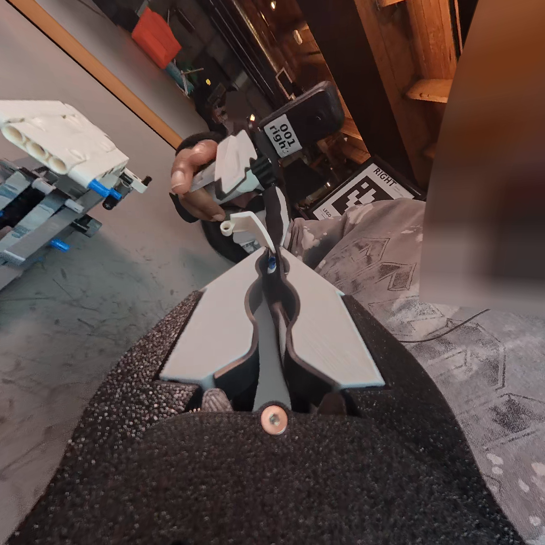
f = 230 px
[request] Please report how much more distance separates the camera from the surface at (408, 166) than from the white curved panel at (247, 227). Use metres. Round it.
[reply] 4.1m.
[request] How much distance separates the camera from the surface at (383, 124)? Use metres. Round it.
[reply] 3.8m.
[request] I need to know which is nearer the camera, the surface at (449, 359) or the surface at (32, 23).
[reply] The surface at (449, 359).
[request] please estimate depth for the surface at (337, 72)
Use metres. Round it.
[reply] 3.5m.
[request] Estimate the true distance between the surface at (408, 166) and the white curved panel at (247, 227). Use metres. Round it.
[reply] 5.2m.
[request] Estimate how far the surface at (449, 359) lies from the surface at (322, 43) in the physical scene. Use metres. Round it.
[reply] 4.5m.
